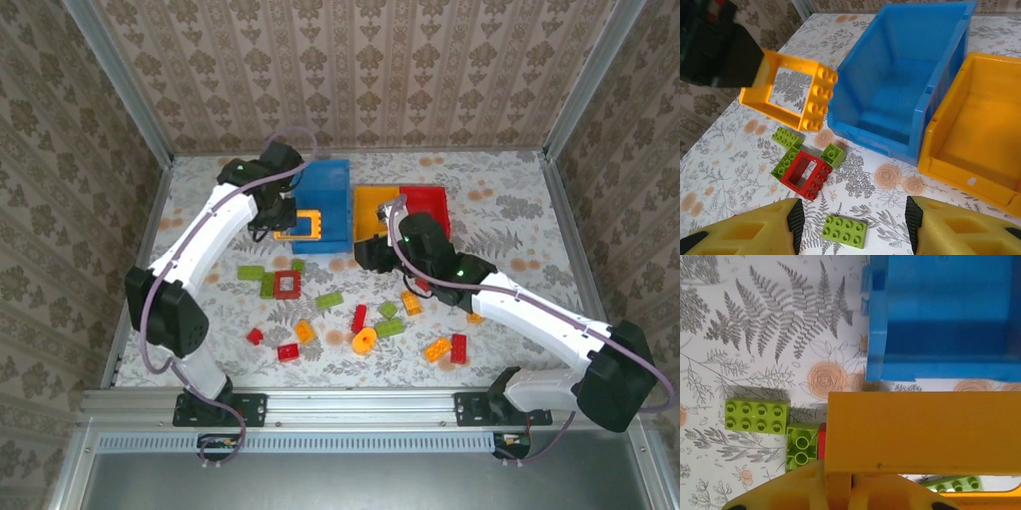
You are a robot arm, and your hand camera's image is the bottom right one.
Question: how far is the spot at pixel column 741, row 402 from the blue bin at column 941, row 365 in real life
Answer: 7.5 inches

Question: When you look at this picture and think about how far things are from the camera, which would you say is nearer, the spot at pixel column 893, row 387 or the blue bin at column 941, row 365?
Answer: The blue bin at column 941, row 365

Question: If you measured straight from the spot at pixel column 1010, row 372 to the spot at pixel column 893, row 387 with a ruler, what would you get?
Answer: 4.0 inches

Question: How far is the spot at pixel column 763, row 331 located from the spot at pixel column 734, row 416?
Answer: 3.7 inches

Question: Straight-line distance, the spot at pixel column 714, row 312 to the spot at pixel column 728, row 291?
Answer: 1.0 inches

